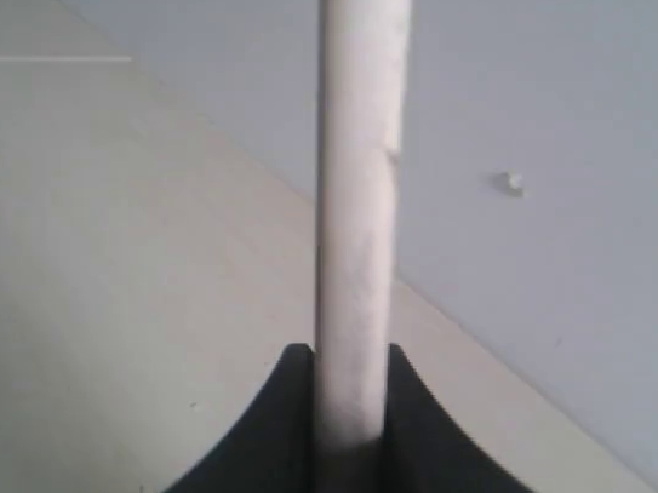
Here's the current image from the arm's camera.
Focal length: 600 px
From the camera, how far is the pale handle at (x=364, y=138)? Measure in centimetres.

I'd say 7.3cm.

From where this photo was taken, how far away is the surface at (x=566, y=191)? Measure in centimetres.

About 40.6cm.

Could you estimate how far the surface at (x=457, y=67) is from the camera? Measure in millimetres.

439mm.

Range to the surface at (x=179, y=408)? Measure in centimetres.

Estimated at 34.6cm.

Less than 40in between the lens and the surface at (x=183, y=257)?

Yes.

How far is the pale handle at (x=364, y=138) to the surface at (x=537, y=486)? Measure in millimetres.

Approximately 370mm.

